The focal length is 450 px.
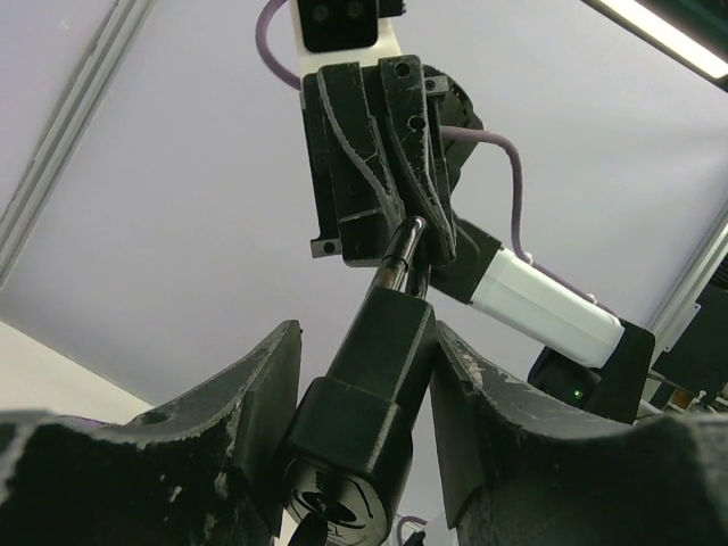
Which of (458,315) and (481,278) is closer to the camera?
(481,278)

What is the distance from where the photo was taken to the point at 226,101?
73.3cm

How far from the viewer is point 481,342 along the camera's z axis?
783mm

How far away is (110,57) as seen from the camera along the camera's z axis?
2.323ft

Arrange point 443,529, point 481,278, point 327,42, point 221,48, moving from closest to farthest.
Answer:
point 327,42
point 481,278
point 443,529
point 221,48

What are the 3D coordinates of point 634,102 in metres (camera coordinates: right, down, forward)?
(0.442, -0.284, 0.738)

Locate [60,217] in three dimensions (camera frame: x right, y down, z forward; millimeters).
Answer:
(-526, -92, 745)

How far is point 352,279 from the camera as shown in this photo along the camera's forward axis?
2.504ft

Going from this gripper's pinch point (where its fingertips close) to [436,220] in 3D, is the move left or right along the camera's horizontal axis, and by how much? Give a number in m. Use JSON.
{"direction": "right", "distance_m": 0.027}

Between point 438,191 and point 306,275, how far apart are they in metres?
0.55

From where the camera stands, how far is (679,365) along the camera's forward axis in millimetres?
852

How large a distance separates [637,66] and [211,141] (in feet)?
2.37

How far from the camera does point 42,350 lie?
2.205 ft

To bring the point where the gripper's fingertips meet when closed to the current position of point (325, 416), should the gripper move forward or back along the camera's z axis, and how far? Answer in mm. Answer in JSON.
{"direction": "back", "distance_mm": 52}

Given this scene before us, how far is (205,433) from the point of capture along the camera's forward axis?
64mm

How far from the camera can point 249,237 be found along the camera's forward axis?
75.3 centimetres

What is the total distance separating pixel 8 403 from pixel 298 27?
23.43 inches

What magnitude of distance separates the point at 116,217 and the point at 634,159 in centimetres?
88.5

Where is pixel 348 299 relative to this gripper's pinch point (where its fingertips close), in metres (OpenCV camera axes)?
(-0.036, 0.028, 0.616)

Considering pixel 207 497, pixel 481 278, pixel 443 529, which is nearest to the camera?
pixel 207 497

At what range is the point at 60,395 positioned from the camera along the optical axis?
60.5 cm

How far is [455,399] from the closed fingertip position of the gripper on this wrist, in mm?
56

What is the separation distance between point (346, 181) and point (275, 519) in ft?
0.51

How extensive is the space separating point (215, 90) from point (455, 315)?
0.56m

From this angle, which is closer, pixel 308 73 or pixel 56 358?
pixel 308 73

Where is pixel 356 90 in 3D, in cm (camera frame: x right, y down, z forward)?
(-0.7, -8.7, 21.2)

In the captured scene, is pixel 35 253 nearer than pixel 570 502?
No
